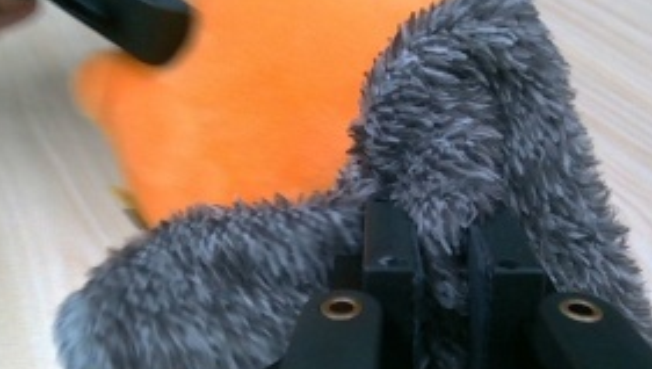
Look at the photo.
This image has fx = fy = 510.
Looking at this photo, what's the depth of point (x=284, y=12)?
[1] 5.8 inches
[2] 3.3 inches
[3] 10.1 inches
1
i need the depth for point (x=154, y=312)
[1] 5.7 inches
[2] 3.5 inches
2
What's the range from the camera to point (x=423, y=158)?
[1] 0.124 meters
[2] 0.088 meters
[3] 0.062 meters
2
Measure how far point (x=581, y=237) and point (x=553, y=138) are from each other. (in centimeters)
2.0 centimeters
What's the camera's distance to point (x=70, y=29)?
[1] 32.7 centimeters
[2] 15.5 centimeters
1
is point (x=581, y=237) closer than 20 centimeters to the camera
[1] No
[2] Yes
2
